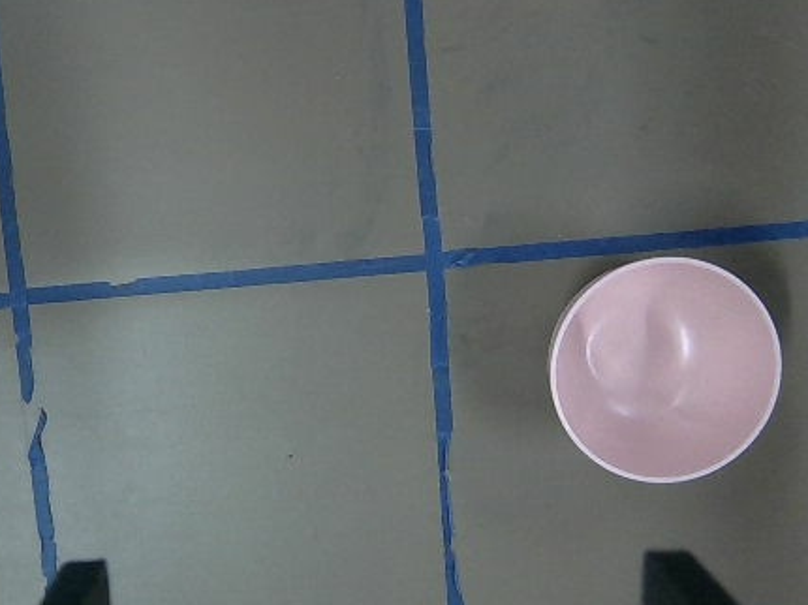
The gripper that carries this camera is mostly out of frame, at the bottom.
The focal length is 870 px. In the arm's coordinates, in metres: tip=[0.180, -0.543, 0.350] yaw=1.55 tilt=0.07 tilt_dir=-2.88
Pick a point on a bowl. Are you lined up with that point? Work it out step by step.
Bowl: pixel (664, 369)
Going straight down, the gripper lands at: (344, 336)
Offset right in the image ≈ 0.184 m
Offset up in the image ≈ -0.022 m
Image right, in the arm's axes = (cos(yaw), sin(yaw)) = (cos(1.55), sin(1.55)) = (0.021, 1.000)
Image up, in the arm's axes = (-sin(yaw), cos(yaw)) = (-1.000, 0.021)
Move = offset right · image right + offset up · image up = 0.184 · (0.021, 1.000) + (-0.022) · (-1.000, 0.021) = (0.026, 0.184) m
Goal = tip + move = (0.180, -0.543) + (0.026, 0.184) = (0.206, -0.359) m
Length of the move = √(0.026² + 0.184²) = 0.186 m
Lined up (within 0.02 m)? 0.186 ≥ 0.02, so no
